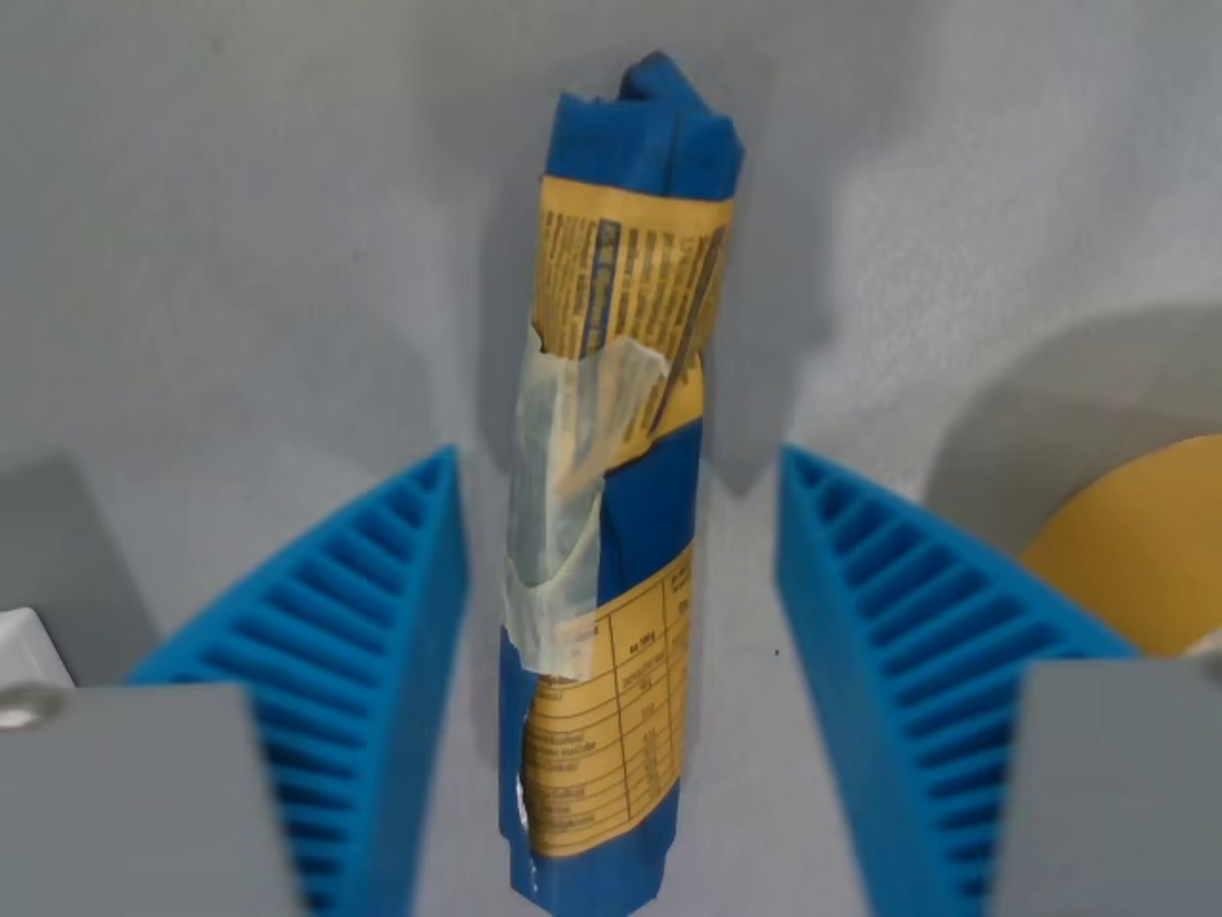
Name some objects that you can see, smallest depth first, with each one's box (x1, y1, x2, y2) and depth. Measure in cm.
blue and yellow wrapper: [498, 53, 743, 917], 15.8 cm
yellow round object: [1022, 436, 1222, 655], 19.5 cm
white plastic object: [0, 608, 74, 688], 22.0 cm

